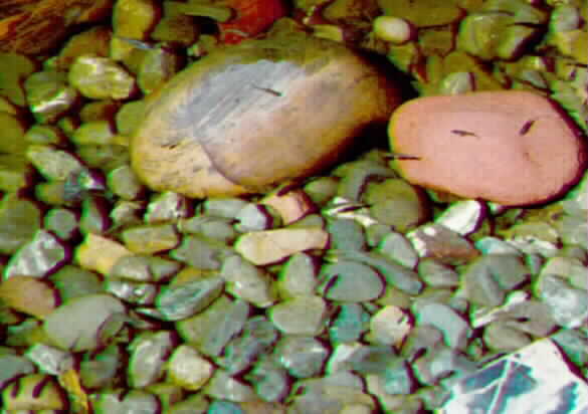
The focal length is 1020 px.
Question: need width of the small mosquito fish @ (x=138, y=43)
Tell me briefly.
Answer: Best guess: 0.8 cm.

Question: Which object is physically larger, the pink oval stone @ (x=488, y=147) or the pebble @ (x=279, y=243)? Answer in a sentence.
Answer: It's the pink oval stone.

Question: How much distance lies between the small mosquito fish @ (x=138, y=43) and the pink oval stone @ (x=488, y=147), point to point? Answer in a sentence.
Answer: It's about 37.7 cm.

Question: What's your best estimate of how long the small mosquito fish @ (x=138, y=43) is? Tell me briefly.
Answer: Approximately 4.0 cm.

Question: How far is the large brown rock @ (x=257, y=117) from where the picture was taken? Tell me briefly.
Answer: About 95.6 cm.

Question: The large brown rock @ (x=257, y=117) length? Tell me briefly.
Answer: 25.2 cm.

